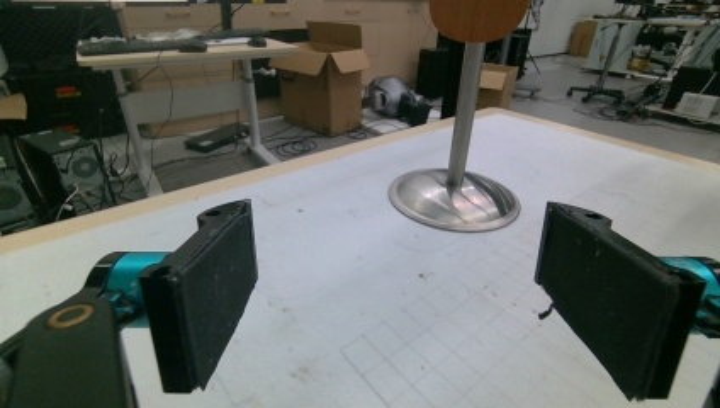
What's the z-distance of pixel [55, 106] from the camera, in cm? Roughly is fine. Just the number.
207
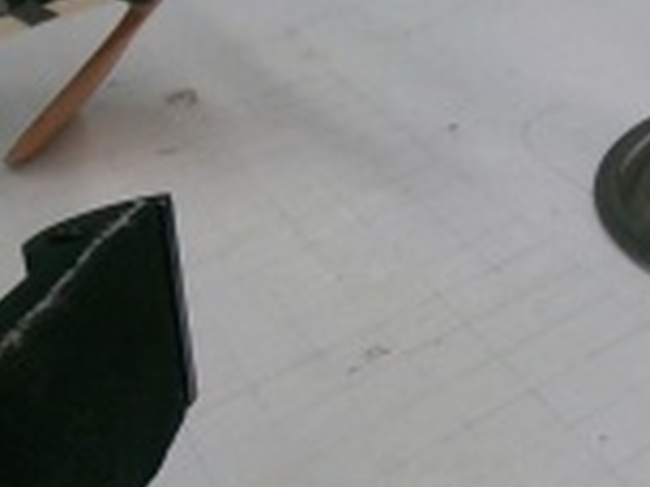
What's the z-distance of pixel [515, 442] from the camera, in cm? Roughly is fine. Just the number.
27
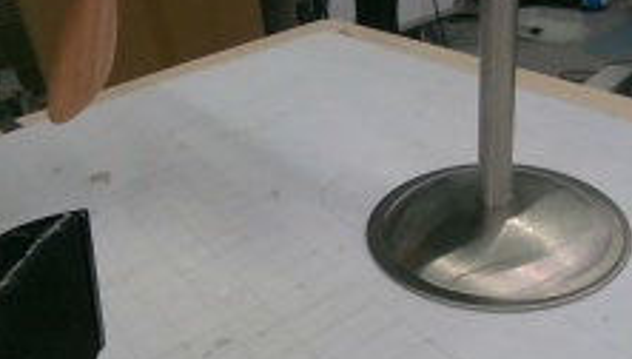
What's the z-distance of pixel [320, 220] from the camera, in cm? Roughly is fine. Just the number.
40
